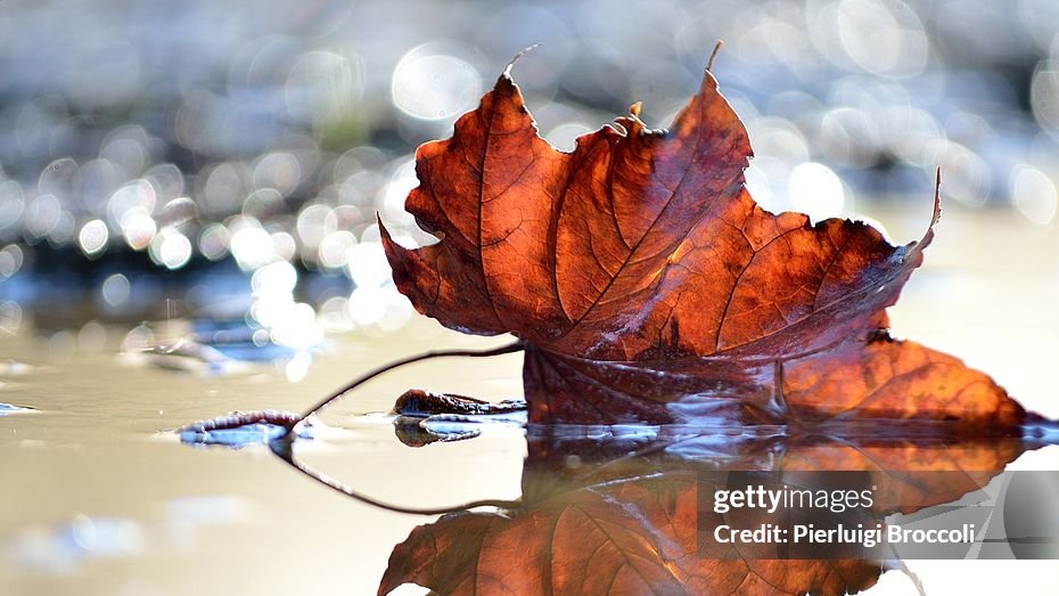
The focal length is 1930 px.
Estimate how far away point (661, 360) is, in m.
0.30
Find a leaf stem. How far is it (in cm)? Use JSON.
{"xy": [401, 365], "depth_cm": 31.0}
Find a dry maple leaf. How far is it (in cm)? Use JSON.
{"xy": [671, 278], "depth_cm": 28.7}
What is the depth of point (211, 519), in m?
0.26
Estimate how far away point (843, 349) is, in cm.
29.4
